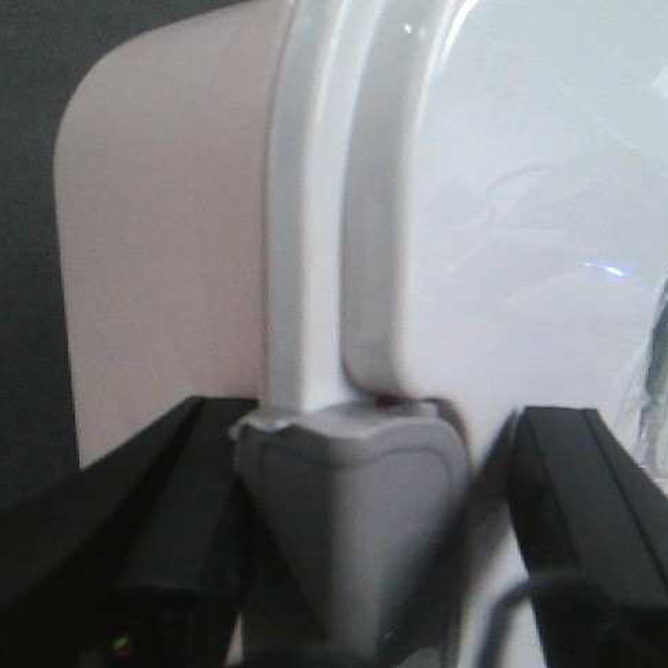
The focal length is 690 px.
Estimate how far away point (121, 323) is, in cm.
12.7
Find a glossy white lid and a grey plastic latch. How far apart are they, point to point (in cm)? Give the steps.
Glossy white lid: pixel (550, 209), depth ≈ 10.8 cm
Grey plastic latch: pixel (348, 530), depth ≈ 8.4 cm
Gap in the image plane ≈ 5.2 cm
Depth gap = 10.8 - 8.4 = 2.4 cm
Distance = √(gap in the image plane² + depth gap²) = √(5.2² + 2.4²) = 5.7 cm
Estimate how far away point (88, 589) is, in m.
0.070
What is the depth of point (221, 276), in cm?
10.0
